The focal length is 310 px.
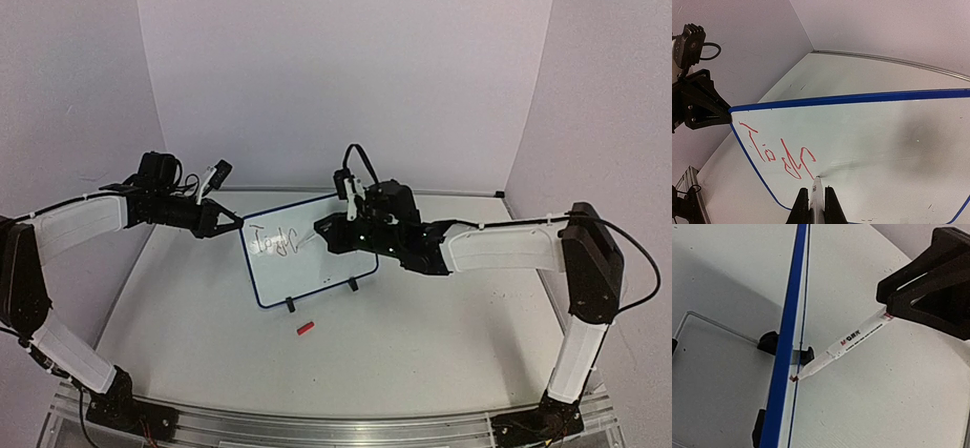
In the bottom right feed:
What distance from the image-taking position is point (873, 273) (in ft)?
2.05

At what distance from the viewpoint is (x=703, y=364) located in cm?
32.4

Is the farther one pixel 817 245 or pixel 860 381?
pixel 817 245

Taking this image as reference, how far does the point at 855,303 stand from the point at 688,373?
318mm

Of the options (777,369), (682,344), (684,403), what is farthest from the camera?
(682,344)

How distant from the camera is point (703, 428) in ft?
0.93

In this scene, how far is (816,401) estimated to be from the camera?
0.38 m

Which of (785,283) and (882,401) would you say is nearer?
(882,401)

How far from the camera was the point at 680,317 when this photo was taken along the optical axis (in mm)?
341

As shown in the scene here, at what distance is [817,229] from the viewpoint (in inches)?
24.13

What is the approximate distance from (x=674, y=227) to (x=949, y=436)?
567mm

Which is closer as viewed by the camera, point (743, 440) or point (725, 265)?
point (743, 440)

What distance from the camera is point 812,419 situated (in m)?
0.36

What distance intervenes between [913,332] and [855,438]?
0.28m

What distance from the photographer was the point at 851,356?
17.78 inches

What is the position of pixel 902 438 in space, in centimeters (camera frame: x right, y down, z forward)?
(12.2, 14.5, 41.6)

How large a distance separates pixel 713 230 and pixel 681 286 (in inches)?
5.63

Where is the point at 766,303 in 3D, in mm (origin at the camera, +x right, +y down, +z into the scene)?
(-76, -46, 423)

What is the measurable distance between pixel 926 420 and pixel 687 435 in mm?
362

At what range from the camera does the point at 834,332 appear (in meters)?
0.46

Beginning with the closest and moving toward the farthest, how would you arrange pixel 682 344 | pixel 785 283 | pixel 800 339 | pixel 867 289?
1. pixel 682 344
2. pixel 800 339
3. pixel 785 283
4. pixel 867 289

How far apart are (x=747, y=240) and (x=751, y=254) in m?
0.04

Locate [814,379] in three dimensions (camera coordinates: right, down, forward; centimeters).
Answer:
(-0.8, 5.6, 39.3)
